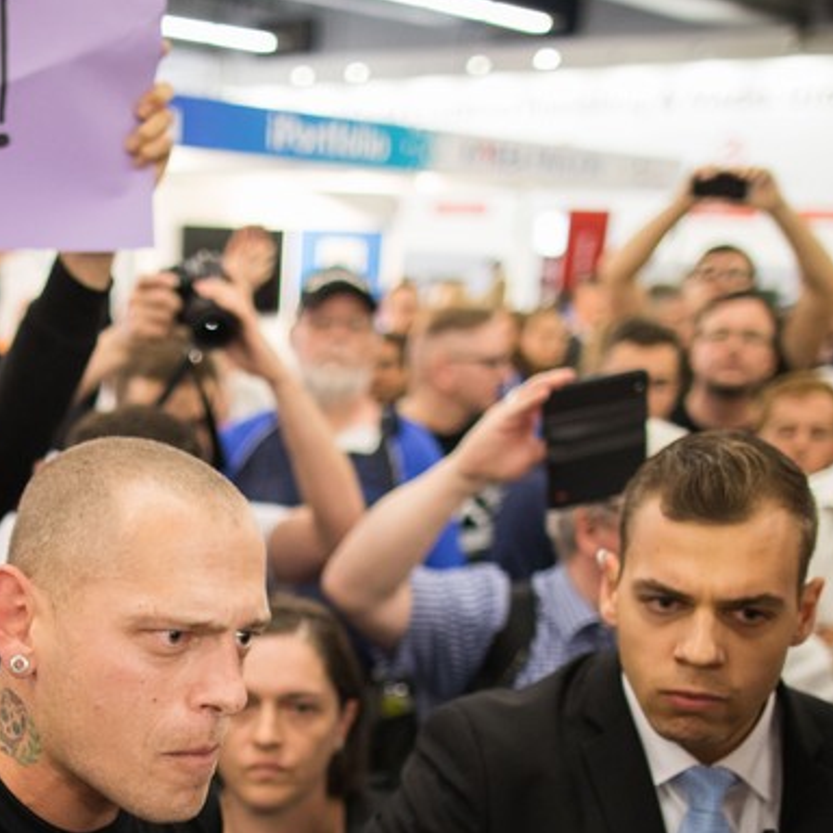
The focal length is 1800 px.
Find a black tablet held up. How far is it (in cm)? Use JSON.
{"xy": [595, 437], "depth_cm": 185.2}
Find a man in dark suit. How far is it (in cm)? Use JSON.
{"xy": [614, 792], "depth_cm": 135.7}
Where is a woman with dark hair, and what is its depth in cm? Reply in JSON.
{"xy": [293, 762], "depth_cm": 178.4}
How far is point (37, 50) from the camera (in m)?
1.497
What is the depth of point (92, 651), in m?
1.222
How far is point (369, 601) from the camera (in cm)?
207.9
